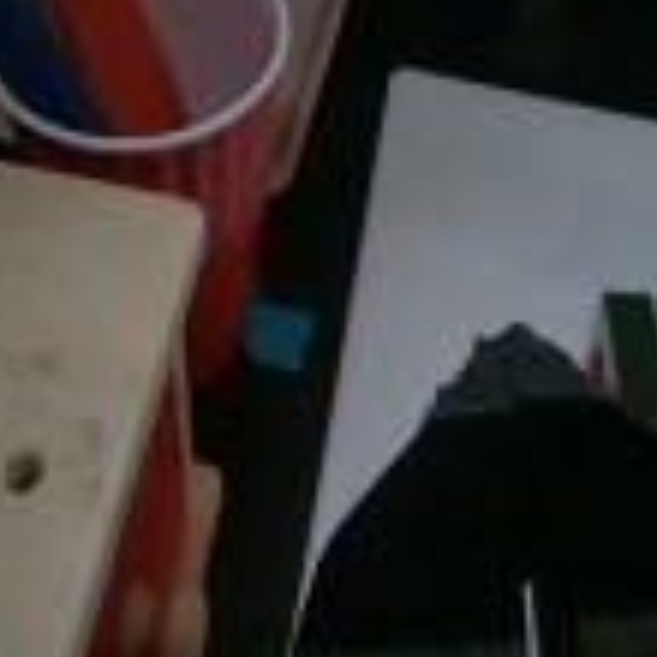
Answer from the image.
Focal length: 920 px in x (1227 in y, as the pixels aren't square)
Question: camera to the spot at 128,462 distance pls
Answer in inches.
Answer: Close to 8.7 in.

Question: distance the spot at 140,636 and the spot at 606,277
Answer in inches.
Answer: Just about 9.7 in.

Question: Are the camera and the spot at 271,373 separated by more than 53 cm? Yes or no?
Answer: No

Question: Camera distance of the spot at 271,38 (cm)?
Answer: Around 33.6 cm.

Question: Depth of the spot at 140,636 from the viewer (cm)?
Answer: Looks like 25.8 cm.

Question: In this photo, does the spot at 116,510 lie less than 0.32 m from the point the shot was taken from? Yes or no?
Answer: Yes

